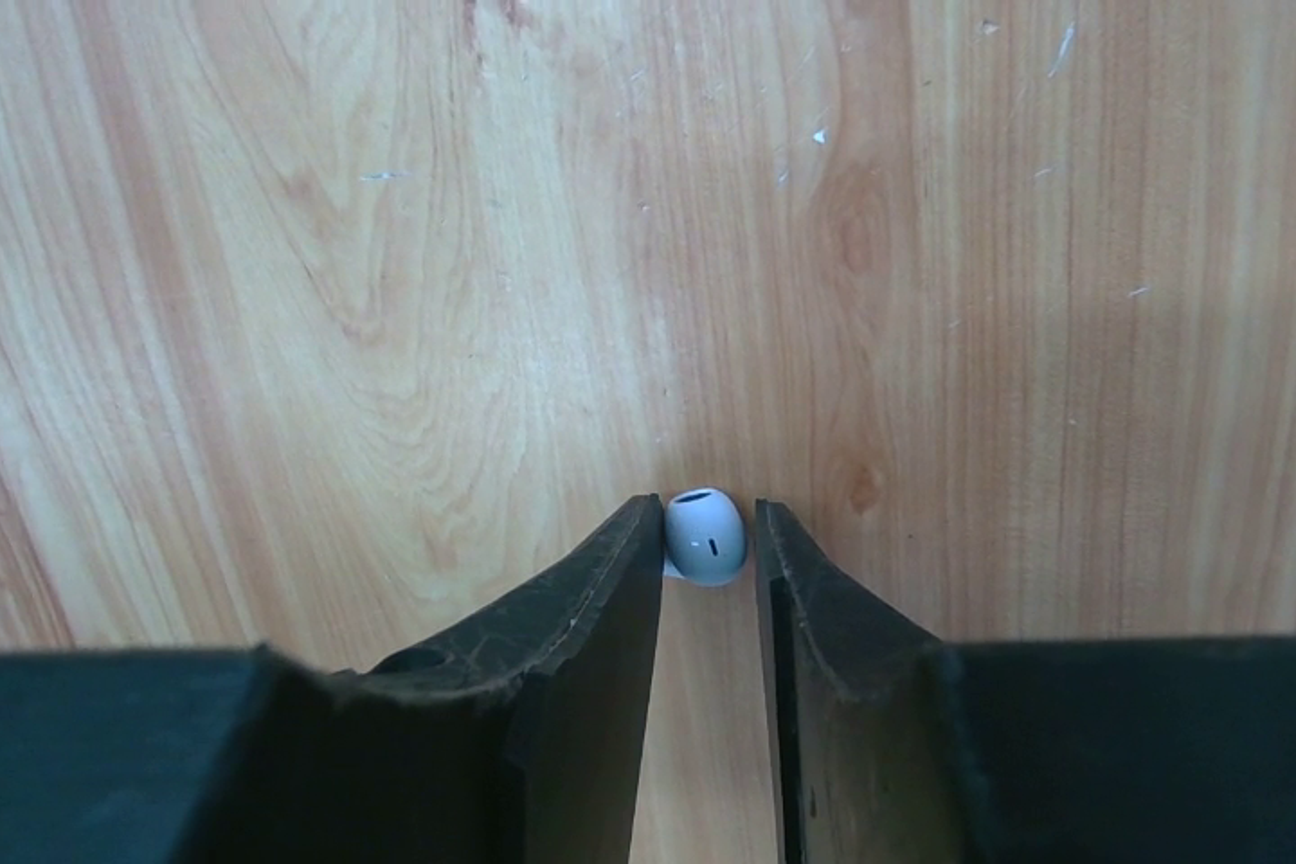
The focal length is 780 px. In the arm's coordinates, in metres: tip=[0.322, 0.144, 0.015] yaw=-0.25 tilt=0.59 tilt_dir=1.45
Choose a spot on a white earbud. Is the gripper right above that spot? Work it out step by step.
White earbud: at (702, 522)
Spot straight below the gripper: (710, 521)
Offset right in the image ≈ 0.000 m
Offset up in the image ≈ 0.002 m
Image right, in the arm's axes = (cos(yaw), sin(yaw)) = (cos(-0.25), sin(-0.25)) = (0.969, -0.247)
Image up, in the arm's axes = (-sin(yaw), cos(yaw)) = (0.247, 0.969)
Move = offset right * image right + offset up * image up = 0.000 * (0.969, -0.247) + 0.002 * (0.247, 0.969) = (0.000, 0.002) m
New position = tip + move = (0.322, 0.144) + (0.000, 0.002) = (0.322, 0.146) m
Length of the move = sqrt(0.000^2 + 0.002^2) = 0.002 m
Lined up (within 0.02 m)? 0.002 < 0.02, so yes
